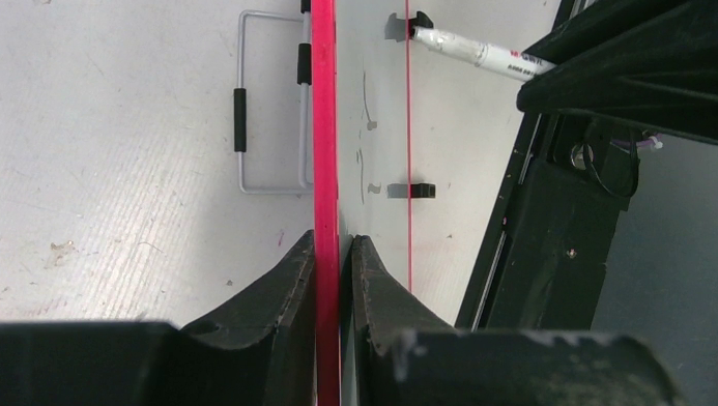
the point at 480,313 z distance from camera: 0.47 m
distance from camera to the point at 512,287: 0.47 m
camera depth of the point at 365,251: 0.12 m
